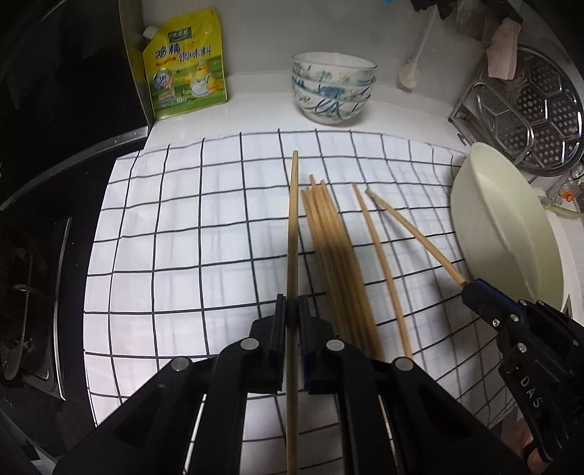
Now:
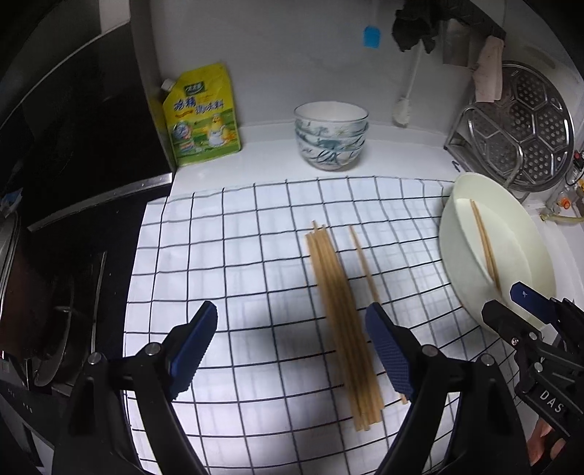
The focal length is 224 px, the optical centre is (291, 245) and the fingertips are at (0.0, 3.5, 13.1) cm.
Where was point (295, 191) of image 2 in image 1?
[288, 141]
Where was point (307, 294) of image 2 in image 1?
[303, 263]
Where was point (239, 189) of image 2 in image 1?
[223, 138]
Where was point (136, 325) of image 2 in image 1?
[95, 303]
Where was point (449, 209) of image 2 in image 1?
[463, 177]
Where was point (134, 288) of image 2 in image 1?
[95, 258]
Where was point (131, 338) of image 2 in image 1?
[90, 319]
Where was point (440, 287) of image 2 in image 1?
[453, 263]
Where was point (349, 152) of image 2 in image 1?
[353, 104]
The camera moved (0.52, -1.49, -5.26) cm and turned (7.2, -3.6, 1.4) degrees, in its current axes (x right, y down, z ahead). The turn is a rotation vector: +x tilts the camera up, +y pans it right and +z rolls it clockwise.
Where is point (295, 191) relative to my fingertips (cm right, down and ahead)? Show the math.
In image 1: (288, 141)
Lens distortion: too large to triangulate
Estimated depth ≈ 31.3 cm
Right of the camera ≈ 0.5 cm
Down from the camera ≈ -7.7 cm
From the fingertips = (right, down, depth) - fingertips = (0.5, -7.7, 31.3) - (0.0, 3.5, 13.1) = (0.5, -11.2, 18.2) cm
Is that point where the fingertips would close? no
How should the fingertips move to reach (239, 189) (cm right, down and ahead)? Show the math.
In image 1: (223, 138)
Lens distortion: too large to triangulate
Estimated depth ≈ 30.9 cm
Right of the camera ≈ -7.5 cm
Down from the camera ≈ -8.1 cm
From the fingertips = (right, down, depth) - fingertips = (-7.5, -8.1, 30.9) - (0.0, 3.5, 13.1) = (-7.5, -11.6, 17.8) cm
Is that point where the fingertips would close? no
